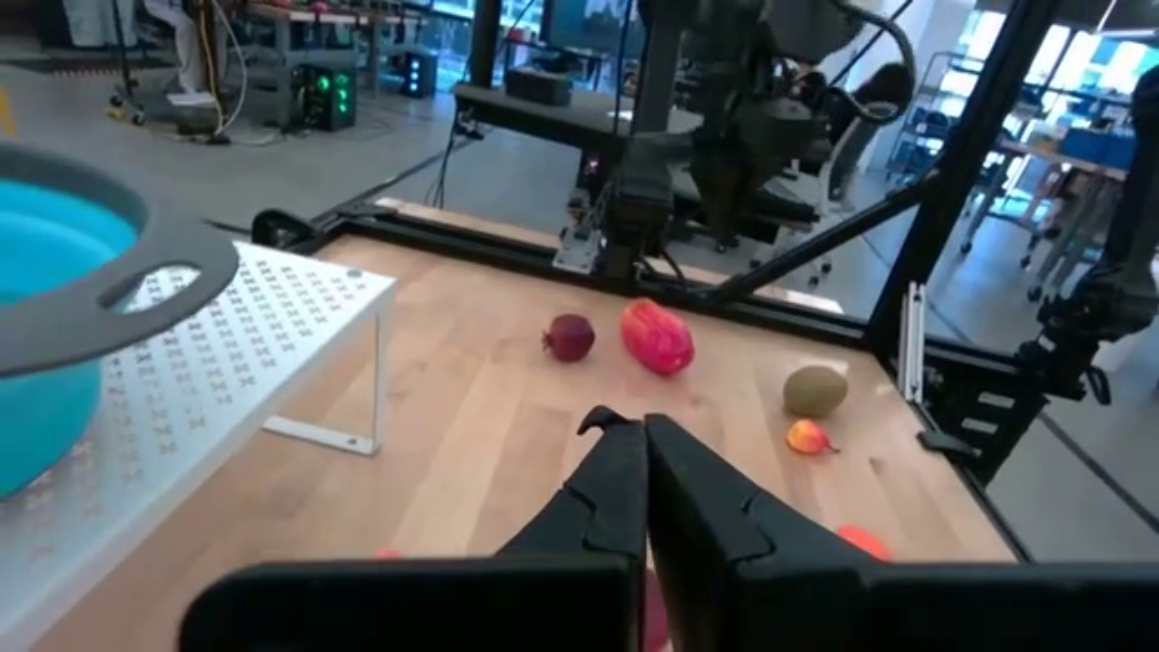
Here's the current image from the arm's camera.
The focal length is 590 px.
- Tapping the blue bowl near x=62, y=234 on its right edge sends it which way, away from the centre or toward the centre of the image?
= away from the centre
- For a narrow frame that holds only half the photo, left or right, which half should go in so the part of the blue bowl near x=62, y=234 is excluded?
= right
